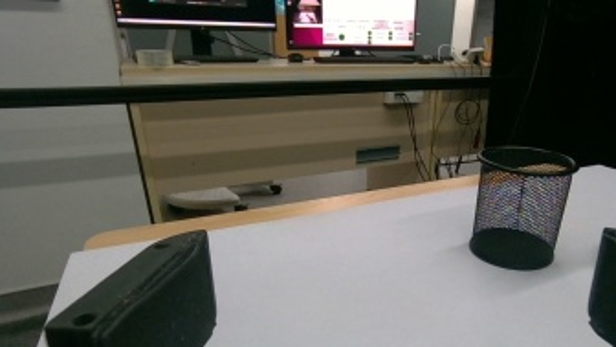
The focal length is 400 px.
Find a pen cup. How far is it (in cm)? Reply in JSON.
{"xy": [527, 177], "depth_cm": 33.5}
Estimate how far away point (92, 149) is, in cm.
121.2
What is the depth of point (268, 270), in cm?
36.6
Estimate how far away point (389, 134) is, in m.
1.703
